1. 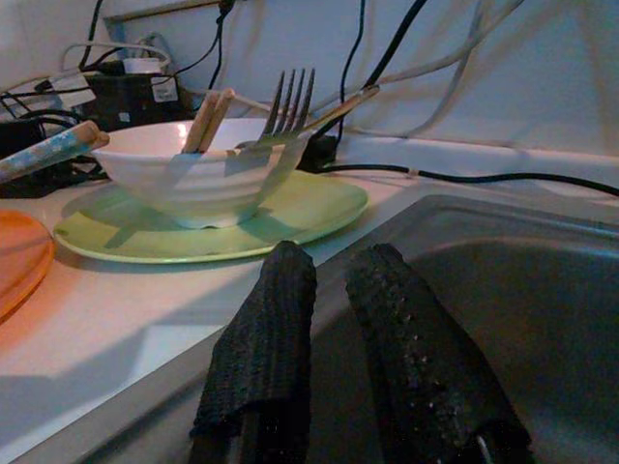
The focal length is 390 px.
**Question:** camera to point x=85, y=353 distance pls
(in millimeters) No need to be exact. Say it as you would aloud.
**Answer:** One hundred seventy-five millimetres.

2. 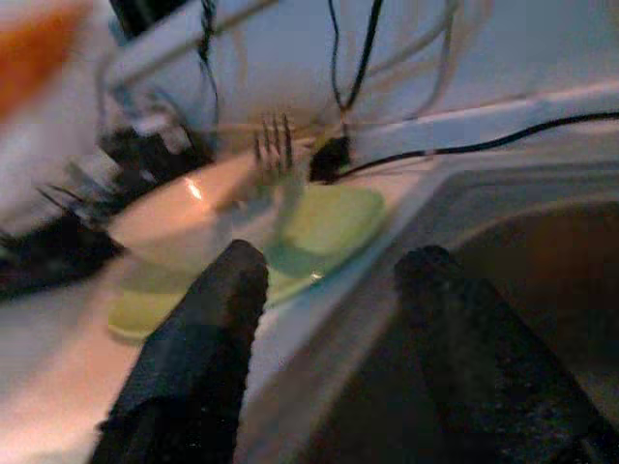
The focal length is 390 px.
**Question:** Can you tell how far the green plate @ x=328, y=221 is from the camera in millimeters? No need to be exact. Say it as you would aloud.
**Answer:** Three hundred fifteen millimetres.

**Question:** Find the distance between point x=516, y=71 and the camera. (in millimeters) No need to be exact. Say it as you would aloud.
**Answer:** Three hundred twenty-three millimetres.

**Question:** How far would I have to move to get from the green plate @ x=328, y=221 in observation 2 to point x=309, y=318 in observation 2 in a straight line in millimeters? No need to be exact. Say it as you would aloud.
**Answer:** One hundred four millimetres.

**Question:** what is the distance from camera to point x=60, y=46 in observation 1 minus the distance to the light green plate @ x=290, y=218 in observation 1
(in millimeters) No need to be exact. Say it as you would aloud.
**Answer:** Three hundred nineteen millimetres.

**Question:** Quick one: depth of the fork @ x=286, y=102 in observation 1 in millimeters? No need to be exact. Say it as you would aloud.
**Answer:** Two hundred six millimetres.

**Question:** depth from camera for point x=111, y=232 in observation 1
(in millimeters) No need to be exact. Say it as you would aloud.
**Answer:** Two hundred seventy-seven millimetres.

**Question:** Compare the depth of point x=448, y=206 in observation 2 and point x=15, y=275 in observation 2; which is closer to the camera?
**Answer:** Point x=448, y=206 in observation 2.

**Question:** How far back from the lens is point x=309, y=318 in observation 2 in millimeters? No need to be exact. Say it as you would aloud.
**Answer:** Two hundred thirty-two millimetres.

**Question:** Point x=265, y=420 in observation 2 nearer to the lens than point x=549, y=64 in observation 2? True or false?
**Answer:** True.

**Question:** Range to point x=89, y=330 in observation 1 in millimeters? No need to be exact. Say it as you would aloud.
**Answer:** One hundred ninety millimetres.

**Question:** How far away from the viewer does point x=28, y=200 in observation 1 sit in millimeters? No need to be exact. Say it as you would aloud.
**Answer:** Three hundred eighty-four millimetres.

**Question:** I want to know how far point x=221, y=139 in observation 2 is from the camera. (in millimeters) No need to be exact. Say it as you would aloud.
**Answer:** Five hundred eighty-eight millimetres.

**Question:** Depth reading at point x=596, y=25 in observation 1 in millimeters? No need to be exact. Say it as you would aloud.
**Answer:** Two hundred ninety-two millimetres.

